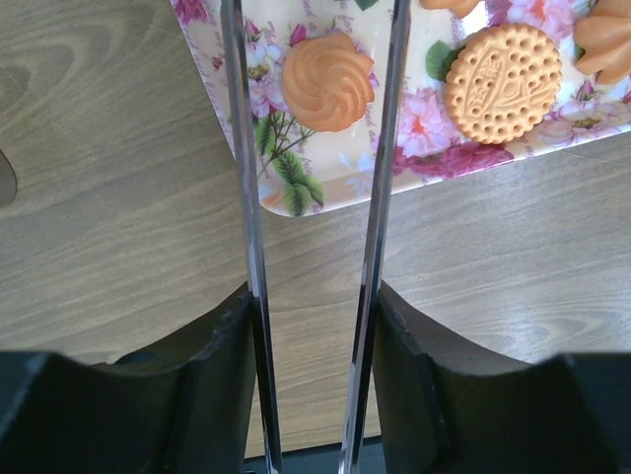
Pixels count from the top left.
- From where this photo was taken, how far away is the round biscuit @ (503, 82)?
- I'd estimate 16.3 centimetres.
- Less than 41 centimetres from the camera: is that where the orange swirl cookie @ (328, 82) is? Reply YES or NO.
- YES
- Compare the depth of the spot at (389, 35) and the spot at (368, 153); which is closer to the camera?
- The nearer one is the spot at (389, 35).
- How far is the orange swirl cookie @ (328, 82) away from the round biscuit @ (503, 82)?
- approx 7.5 centimetres
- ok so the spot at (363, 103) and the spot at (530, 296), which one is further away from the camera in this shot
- I think the spot at (530, 296).
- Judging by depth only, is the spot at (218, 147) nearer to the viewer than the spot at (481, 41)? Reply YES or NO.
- NO
